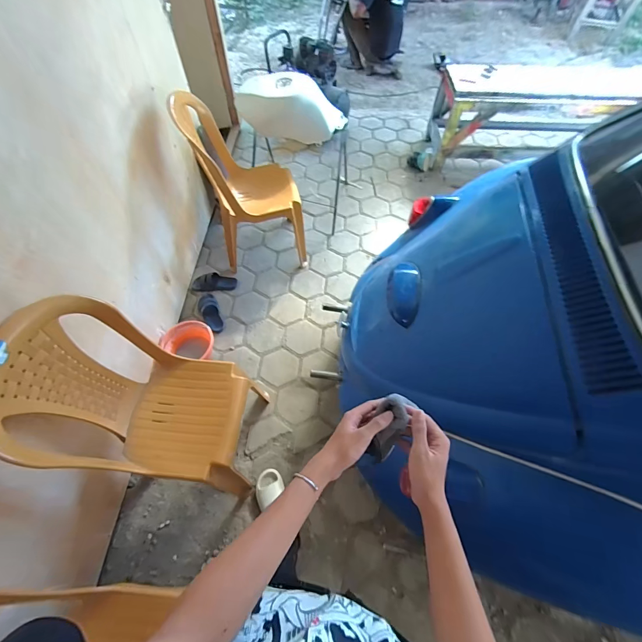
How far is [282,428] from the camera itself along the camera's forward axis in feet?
4.888

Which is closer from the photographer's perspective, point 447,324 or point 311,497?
point 311,497

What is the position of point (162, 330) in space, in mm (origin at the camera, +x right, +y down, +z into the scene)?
(-758, 46, 1593)

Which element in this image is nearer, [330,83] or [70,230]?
[70,230]

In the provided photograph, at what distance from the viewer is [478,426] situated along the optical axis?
0.961 metres

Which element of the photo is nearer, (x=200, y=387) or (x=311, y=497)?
(x=311, y=497)

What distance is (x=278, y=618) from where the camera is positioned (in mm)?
393

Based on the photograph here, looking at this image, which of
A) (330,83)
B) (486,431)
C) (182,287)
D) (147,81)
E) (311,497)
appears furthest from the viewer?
(330,83)

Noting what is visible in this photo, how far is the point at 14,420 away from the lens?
0.802 meters

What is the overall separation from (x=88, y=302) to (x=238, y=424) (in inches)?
22.87

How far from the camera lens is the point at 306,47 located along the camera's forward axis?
2074 mm

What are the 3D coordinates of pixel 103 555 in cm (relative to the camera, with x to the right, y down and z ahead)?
(-80.9, 87.1, 124.0)

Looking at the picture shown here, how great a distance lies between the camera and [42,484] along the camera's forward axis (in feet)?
2.911

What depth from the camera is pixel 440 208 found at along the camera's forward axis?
134.9cm

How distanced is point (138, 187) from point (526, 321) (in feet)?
4.678

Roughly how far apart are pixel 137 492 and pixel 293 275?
1261 mm

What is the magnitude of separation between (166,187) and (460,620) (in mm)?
1718

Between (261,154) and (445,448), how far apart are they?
2.226 m

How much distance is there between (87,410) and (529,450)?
4.045 feet

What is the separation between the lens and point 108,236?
44.53 inches

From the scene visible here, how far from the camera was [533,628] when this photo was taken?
1.133 metres

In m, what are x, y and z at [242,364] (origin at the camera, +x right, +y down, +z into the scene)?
(-0.389, 0.217, 1.645)

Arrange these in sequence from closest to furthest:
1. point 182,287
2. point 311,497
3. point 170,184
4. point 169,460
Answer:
point 311,497, point 169,460, point 170,184, point 182,287
